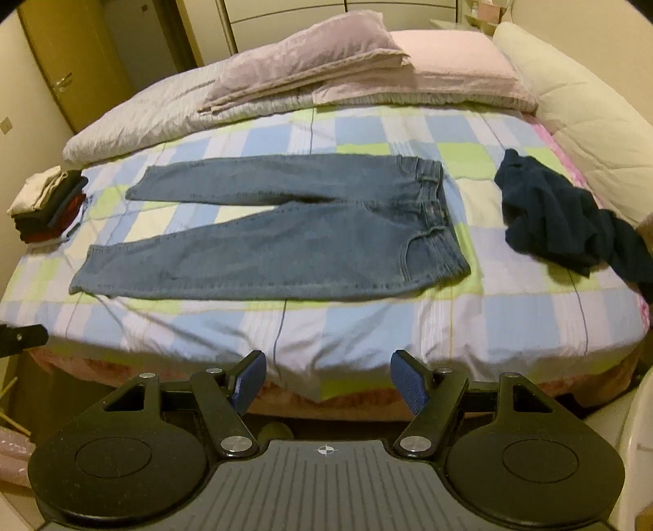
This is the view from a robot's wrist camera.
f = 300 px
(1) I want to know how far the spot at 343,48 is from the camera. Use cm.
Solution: About 78.2 cm from the camera.
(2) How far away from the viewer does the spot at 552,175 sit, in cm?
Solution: That's 48.2 cm.
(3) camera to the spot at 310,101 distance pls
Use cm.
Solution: Looks like 91.1 cm.
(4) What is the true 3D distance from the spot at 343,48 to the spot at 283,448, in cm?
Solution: The distance is about 107.2 cm.
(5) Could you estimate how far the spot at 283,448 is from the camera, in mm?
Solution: 61 mm from the camera.
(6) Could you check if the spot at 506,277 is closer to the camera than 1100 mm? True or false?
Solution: true
